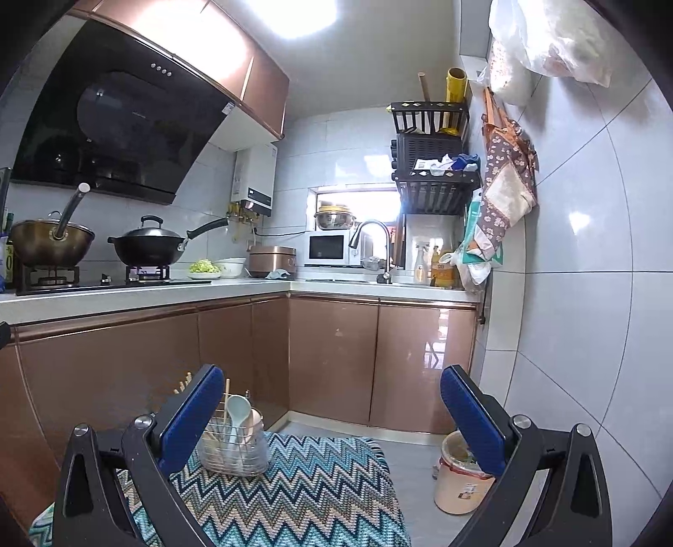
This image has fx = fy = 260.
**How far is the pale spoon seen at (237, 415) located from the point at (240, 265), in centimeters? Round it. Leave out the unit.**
115

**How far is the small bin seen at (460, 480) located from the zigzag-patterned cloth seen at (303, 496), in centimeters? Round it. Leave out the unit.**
59

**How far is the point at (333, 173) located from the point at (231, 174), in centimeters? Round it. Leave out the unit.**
74

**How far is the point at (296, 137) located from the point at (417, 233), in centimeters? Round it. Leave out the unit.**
124

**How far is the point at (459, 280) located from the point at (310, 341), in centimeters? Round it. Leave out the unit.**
94

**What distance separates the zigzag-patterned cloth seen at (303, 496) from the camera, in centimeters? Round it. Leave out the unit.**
36

